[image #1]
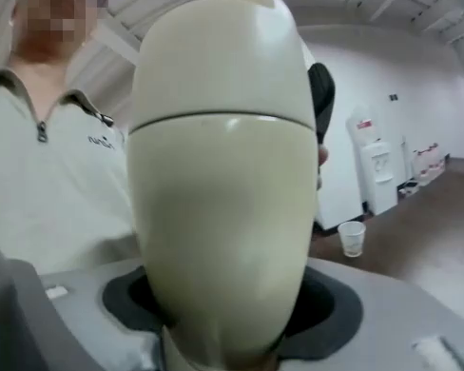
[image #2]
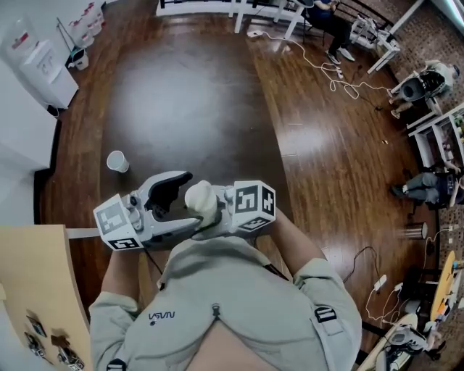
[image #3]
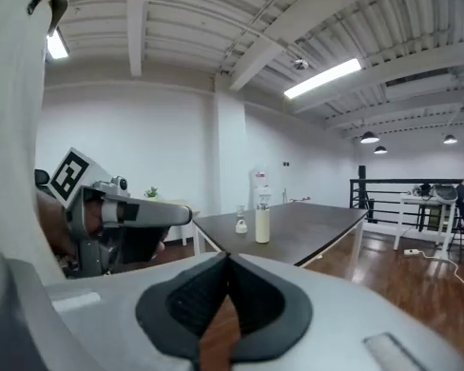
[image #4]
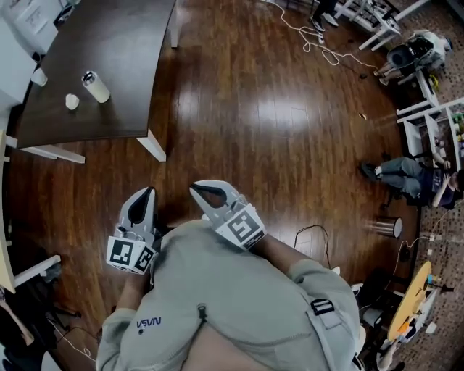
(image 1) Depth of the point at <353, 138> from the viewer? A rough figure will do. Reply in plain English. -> Around 1.4 metres.
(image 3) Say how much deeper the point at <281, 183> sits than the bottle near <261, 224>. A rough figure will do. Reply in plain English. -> It's 2.5 metres farther away.
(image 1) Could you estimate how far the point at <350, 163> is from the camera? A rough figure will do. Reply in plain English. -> About 1.3 metres from the camera.
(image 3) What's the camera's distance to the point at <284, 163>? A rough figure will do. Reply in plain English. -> 3.1 metres, roughly.
